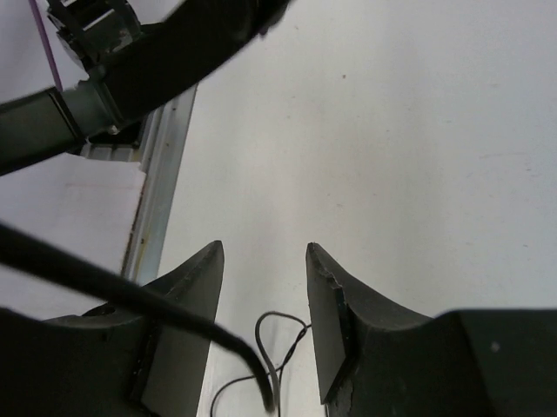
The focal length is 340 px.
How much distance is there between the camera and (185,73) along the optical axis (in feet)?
0.409

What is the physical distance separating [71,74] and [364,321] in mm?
588

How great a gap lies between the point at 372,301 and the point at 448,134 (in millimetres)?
424

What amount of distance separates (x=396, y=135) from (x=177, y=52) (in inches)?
14.80

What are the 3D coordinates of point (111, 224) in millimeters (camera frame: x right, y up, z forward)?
(-201, -13, 408)

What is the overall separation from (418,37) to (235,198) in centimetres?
36.9

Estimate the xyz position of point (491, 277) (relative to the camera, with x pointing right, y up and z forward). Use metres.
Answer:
(0.232, -0.070, 0.369)

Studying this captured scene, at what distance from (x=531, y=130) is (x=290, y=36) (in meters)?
0.358

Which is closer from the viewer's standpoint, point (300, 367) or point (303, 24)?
point (300, 367)

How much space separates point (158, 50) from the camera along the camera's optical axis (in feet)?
0.397

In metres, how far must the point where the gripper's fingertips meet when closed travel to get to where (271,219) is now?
0.255

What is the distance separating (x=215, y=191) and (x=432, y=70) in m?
0.349

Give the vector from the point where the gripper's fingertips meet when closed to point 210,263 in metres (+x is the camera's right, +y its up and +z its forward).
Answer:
(-0.018, -0.001, -0.029)

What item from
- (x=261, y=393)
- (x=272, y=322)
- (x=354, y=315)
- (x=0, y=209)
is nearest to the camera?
(x=354, y=315)

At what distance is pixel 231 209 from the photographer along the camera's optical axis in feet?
1.347

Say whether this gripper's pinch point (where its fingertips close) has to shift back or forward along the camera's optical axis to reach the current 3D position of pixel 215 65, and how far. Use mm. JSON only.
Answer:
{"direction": "back", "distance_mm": 29}

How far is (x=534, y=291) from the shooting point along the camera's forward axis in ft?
1.185

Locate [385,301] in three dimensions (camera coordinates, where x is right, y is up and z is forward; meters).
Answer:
(0.028, -0.022, 0.087)

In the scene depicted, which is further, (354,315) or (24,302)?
(24,302)

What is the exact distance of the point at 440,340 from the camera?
4.0 centimetres

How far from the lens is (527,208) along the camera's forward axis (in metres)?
0.396

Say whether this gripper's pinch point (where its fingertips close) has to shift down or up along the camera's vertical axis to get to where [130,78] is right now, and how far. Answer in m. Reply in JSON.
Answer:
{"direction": "up", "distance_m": 0.069}

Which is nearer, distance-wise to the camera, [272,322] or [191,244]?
[272,322]

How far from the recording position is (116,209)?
1.362 ft

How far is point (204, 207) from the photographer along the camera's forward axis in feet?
1.356

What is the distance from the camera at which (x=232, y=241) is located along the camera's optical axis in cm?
39.5

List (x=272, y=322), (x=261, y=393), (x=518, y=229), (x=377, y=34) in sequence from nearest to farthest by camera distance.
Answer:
(x=261, y=393) < (x=272, y=322) < (x=518, y=229) < (x=377, y=34)
